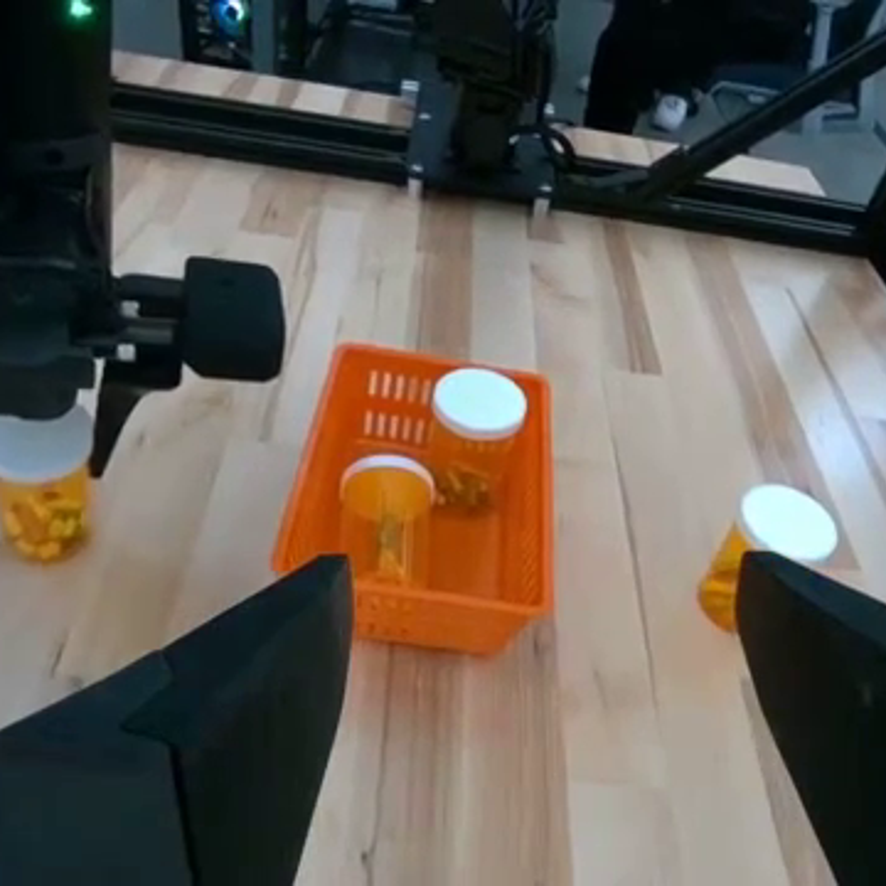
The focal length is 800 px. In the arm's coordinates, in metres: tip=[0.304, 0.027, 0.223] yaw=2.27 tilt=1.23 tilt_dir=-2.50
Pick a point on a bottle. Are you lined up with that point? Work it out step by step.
Bottle: at (38, 493)
Spot straight below the gripper: below the picture
Offset right in the picture ≈ -0.166 m
Offset up in the picture ≈ 0.163 m
Picture right, in the arm's axes = (cos(yaw), sin(yaw)) = (cos(2.27), sin(2.27)) = (-0.644, 0.765)
Picture up, in the arm's axes = (-sin(yaw), cos(yaw)) = (-0.765, -0.644)
Move = offset right * picture right + offset up * picture up = -0.166 * (-0.644, 0.765) + 0.163 * (-0.765, -0.644) = (-0.018, -0.232) m
Goal = tip + move = (0.304, 0.027) + (-0.018, -0.232) = (0.286, -0.205) m
Length of the move = sqrt((-0.018)^2 + (-0.232)^2) = 0.233 m
Lined up (within 0.02 m)? 0.233 >= 0.02, so no
